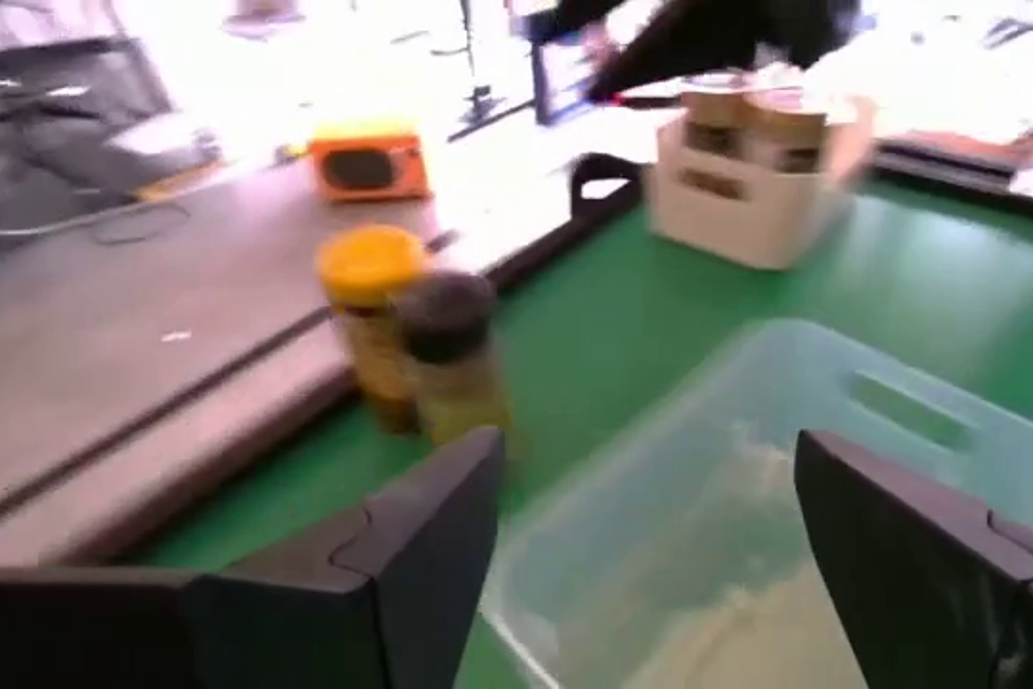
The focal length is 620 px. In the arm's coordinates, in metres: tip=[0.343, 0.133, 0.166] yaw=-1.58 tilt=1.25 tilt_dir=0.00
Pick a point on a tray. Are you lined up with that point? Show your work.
Tray: pixel (762, 182)
Where the gripper would land if lowered vertically: below the image
Gap right in the image ≈ 0.103 m
Gap up in the image ≈ 0.335 m
Image right, in the arm's axes = (cos(yaw), sin(yaw)) = (cos(-1.58), sin(-1.58)) = (-0.009, -1.000)
Image up, in the arm's axes = (-sin(yaw), cos(yaw)) = (1.000, -0.009)
Move = gap right * image right + gap up * image up = 0.103 * (-0.009, -1.000) + 0.335 * (1.000, -0.009) = (0.334, -0.106) m
Target = tip + move = (0.343, 0.133) + (0.334, -0.106) = (0.677, 0.027) m
Distance to move = sqrt(0.334^2 + (-0.106)^2) = 0.350 m
Lined up (within 0.02 m)? 0.350 >= 0.02, so no
